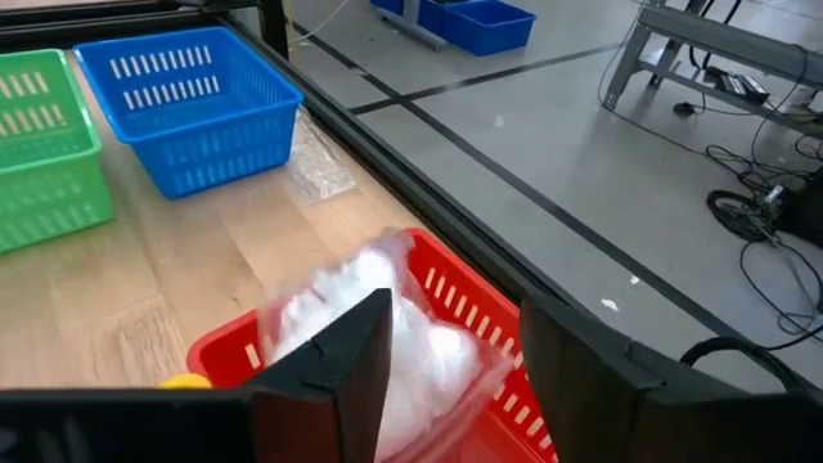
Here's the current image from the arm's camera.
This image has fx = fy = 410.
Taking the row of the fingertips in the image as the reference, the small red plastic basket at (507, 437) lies below it.
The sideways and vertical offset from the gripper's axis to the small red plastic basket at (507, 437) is 33 mm to the right and 100 mm down.
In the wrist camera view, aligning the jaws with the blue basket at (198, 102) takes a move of 203 mm to the left and 36 mm up.
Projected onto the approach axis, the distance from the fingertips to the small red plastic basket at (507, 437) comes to 49 mm.
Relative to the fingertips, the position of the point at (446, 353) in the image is lower.
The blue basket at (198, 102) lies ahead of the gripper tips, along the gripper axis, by 288 mm.
